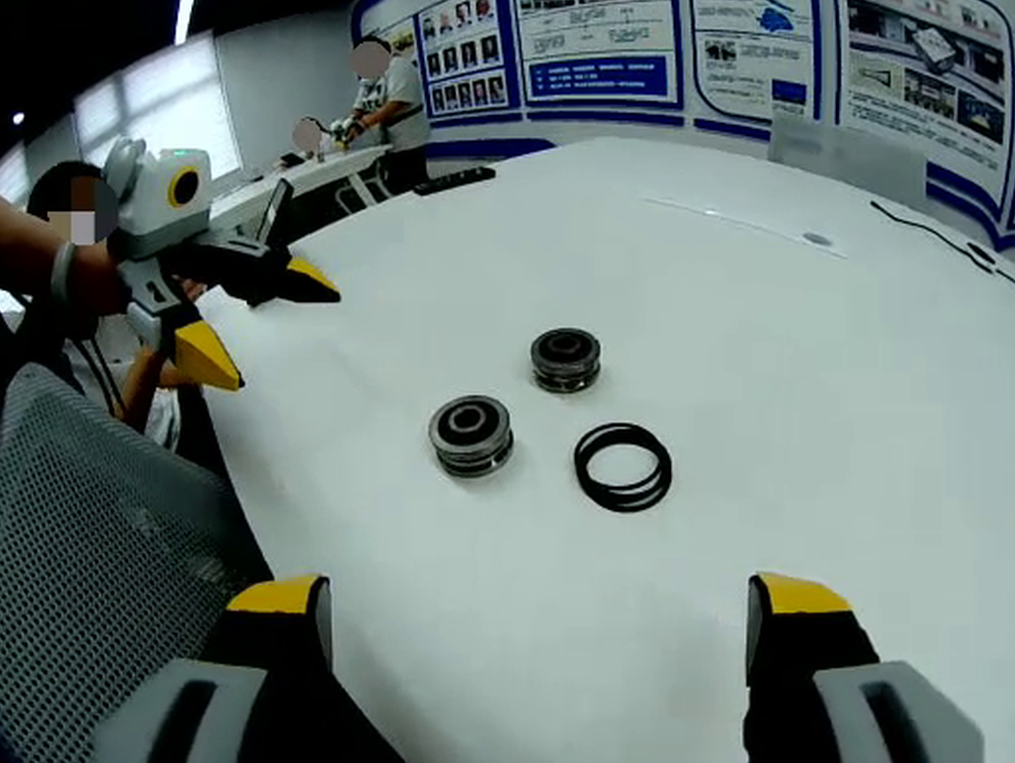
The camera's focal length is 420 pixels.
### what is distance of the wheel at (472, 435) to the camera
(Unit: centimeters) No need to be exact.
20

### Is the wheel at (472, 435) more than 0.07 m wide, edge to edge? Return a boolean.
false

